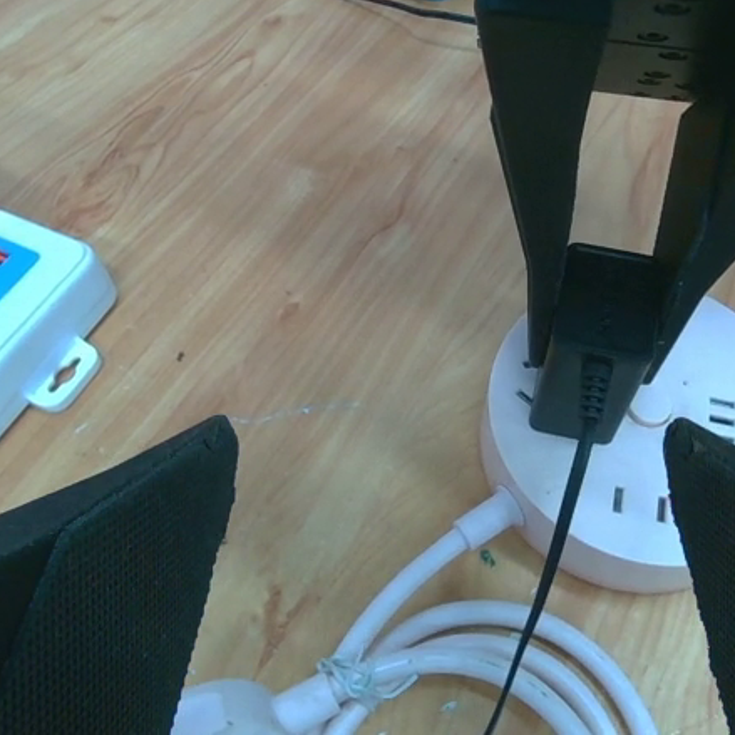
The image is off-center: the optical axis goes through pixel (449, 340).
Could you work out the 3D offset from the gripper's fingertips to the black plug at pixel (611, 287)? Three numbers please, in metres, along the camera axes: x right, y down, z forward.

0.043, -0.032, 0.038

